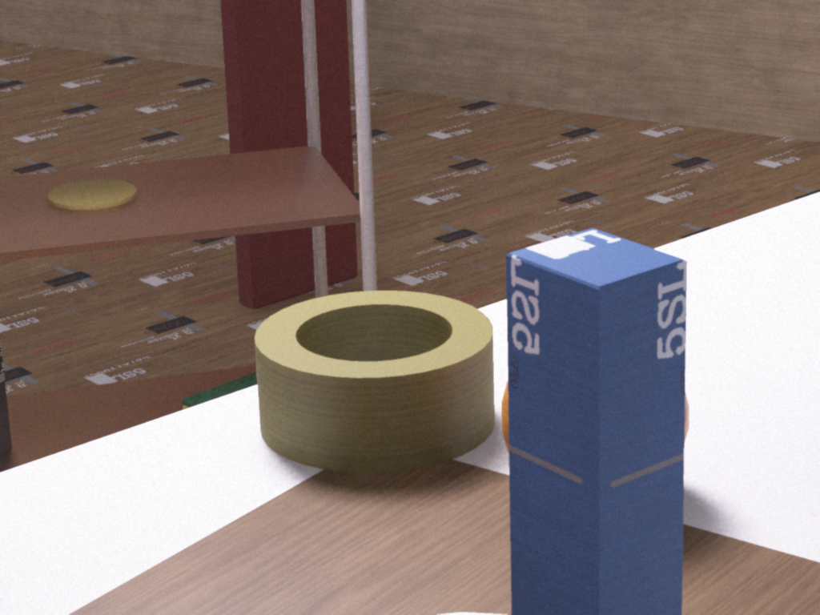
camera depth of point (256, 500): 98.8 centimetres
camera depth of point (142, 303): 322.2 centimetres
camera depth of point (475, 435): 103.1 centimetres
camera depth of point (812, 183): 366.9 centimetres
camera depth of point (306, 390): 100.6 centimetres
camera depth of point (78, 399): 225.3 centimetres
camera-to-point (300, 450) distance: 102.0 centimetres
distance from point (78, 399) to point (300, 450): 126.7 centimetres
